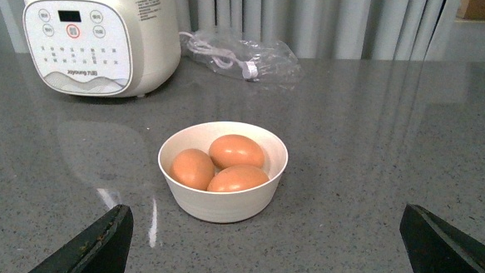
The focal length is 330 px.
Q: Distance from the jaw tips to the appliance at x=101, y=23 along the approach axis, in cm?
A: 37.4 centimetres
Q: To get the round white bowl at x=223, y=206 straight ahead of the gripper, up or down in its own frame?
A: down
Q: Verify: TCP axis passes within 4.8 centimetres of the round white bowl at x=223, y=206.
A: nope
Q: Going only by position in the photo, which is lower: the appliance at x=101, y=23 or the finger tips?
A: the finger tips
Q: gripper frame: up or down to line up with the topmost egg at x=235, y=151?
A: down
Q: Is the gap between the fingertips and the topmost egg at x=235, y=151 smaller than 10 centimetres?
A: nope
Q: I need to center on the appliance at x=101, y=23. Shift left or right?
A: left
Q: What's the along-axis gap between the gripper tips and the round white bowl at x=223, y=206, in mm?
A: 132 millimetres
